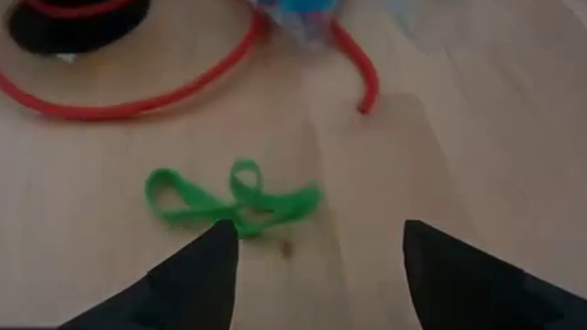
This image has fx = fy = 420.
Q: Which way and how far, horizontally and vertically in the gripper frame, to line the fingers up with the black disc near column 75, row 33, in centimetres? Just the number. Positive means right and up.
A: -10.5, 4.8
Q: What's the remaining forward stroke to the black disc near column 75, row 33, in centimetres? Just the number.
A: 9.7
